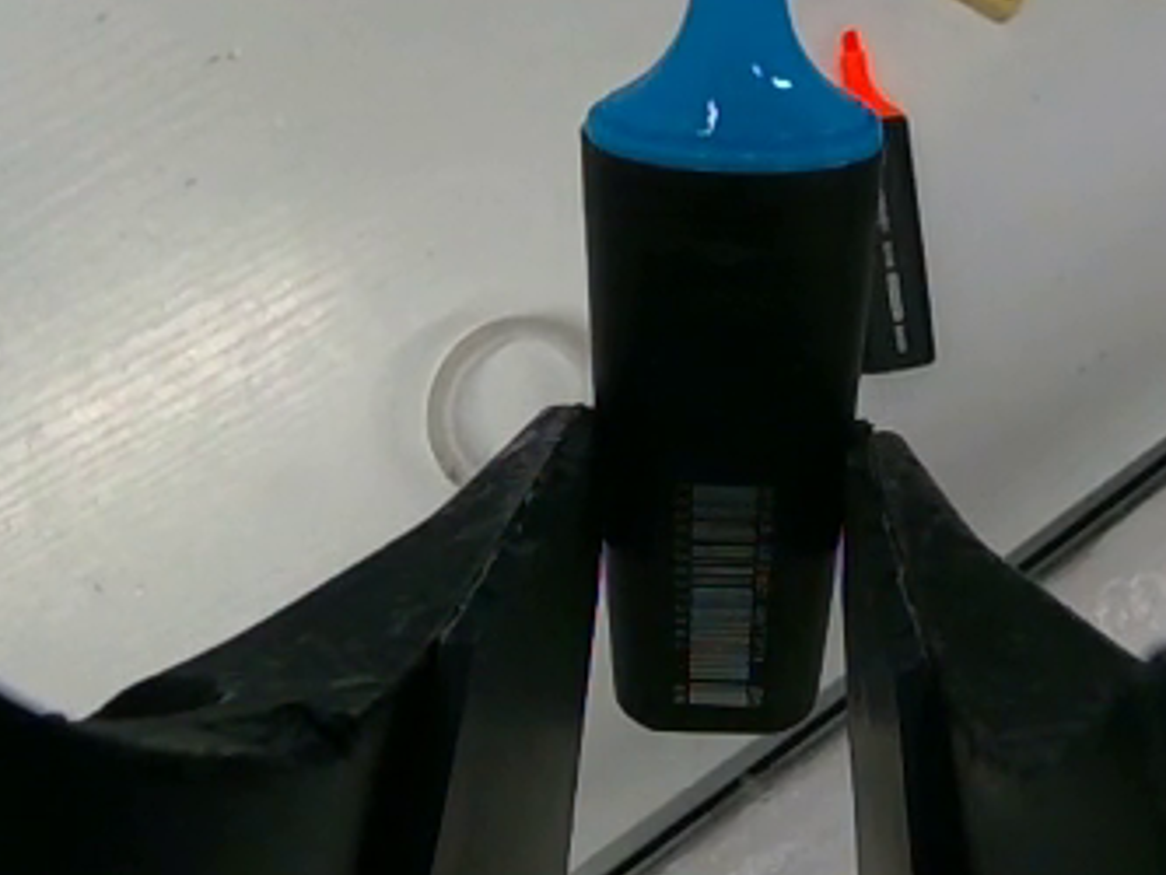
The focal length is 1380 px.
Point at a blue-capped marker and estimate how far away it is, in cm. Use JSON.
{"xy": [726, 162], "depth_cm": 12.1}
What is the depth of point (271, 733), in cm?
6.3
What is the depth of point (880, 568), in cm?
10.2
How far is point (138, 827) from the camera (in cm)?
4.5
